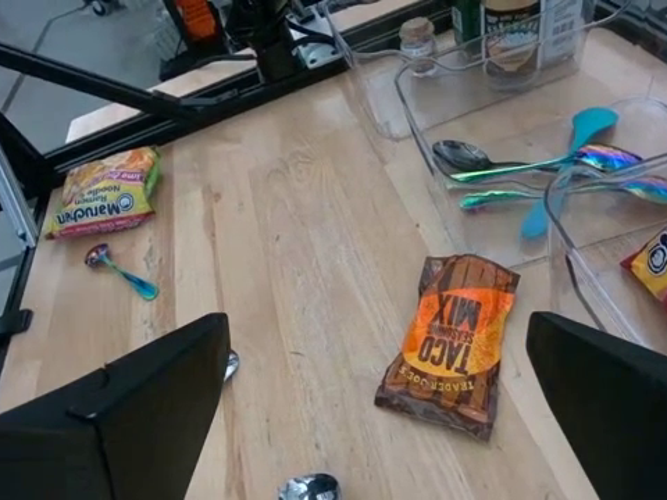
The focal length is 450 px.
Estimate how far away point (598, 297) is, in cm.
31.4
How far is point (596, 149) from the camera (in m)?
0.38
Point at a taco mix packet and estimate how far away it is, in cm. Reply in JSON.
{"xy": [452, 342], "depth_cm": 30.5}
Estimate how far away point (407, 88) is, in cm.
53.7
